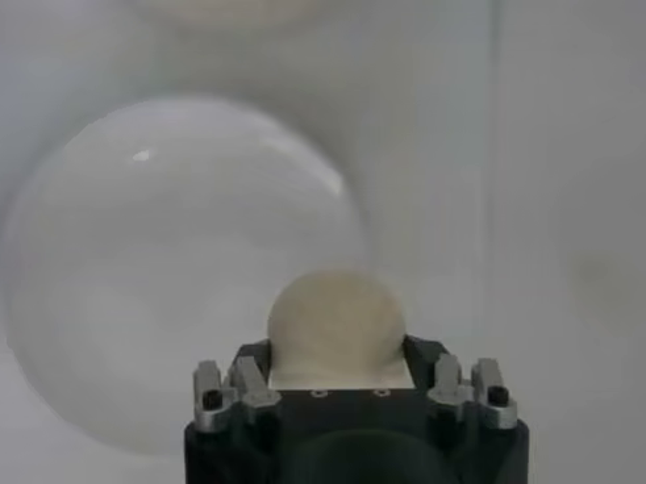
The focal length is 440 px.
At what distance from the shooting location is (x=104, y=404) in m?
0.37

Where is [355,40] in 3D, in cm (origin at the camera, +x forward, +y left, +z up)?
(45.8, -3.4, 21.1)

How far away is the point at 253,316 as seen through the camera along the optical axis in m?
0.42

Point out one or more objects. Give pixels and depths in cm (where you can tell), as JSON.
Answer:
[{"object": "plate", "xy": [161, 251], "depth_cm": 38.6}, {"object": "baozi", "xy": [337, 324]}]

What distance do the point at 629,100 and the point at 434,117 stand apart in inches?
10.56

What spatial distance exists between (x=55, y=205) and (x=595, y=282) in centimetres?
59.5

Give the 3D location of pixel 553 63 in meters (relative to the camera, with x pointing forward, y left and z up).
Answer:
(0.512, -0.270, 0.209)

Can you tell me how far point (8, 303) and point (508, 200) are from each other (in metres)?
0.51

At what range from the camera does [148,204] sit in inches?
14.93

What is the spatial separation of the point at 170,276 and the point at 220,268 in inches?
1.76

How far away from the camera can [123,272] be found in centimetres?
37.5

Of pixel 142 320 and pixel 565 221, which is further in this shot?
pixel 565 221

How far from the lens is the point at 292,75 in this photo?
43.4 centimetres

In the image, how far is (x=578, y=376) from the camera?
1.767ft

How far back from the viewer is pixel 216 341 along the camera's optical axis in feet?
1.33

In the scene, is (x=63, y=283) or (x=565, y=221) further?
(x=565, y=221)

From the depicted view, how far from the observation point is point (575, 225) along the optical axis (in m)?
0.53

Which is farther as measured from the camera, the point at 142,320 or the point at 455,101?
the point at 455,101
